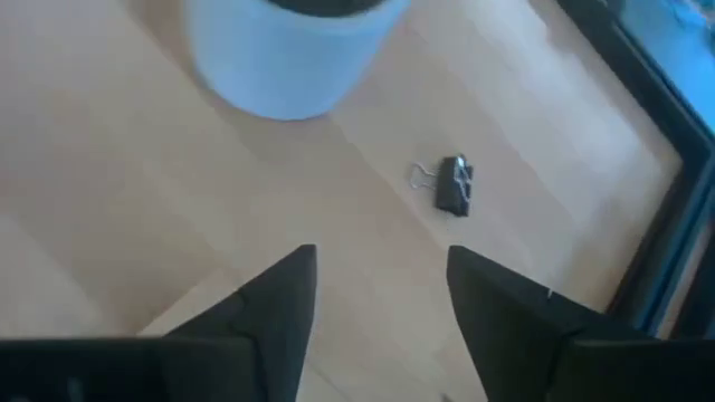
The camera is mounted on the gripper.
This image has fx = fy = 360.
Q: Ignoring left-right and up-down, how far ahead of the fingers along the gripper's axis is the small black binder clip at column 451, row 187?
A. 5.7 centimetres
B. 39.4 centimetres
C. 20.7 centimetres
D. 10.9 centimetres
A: D
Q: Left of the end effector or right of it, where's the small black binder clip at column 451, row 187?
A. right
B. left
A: A
